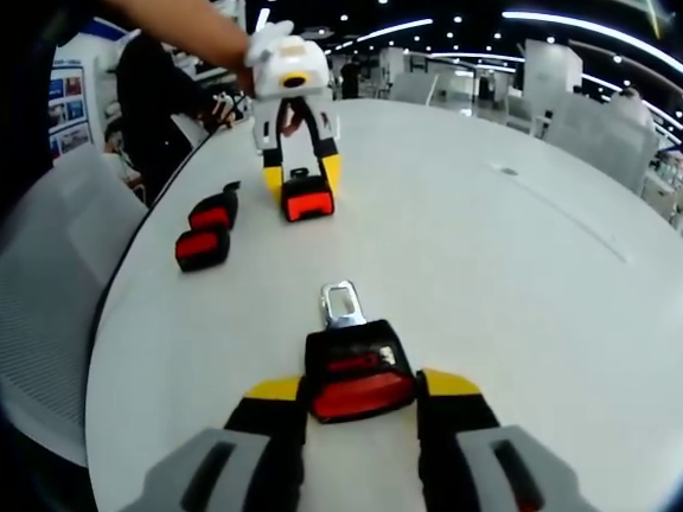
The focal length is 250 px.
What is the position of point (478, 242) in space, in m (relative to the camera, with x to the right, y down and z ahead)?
(0.124, -0.013, 0.202)

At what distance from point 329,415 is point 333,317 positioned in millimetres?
66

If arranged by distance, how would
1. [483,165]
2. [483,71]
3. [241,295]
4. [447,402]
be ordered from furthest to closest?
[483,71]
[483,165]
[241,295]
[447,402]

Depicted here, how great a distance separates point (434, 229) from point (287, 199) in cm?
14.1

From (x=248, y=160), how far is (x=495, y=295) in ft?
1.621

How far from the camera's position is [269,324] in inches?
6.15

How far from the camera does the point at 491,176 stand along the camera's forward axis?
323mm

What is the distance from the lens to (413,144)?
1.511 ft

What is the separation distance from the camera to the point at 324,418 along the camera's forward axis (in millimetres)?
93

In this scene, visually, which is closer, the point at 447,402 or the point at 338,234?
the point at 447,402

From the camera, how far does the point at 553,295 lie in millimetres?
144

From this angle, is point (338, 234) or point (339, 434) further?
point (338, 234)

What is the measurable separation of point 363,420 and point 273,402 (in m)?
0.053

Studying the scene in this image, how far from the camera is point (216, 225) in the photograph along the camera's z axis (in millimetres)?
217

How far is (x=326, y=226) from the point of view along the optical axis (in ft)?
0.780

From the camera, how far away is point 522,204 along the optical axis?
25.3cm

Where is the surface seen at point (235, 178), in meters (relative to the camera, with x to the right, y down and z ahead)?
(-0.184, -0.135, 0.392)

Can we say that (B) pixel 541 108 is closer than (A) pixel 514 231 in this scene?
No

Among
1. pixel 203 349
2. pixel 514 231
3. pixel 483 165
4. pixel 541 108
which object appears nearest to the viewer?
pixel 203 349

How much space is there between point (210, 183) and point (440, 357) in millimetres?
443

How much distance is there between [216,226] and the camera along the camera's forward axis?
21.3 cm

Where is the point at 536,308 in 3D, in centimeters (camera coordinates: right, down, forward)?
(14.2, 3.8, 13.8)

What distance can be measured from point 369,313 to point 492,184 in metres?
0.280
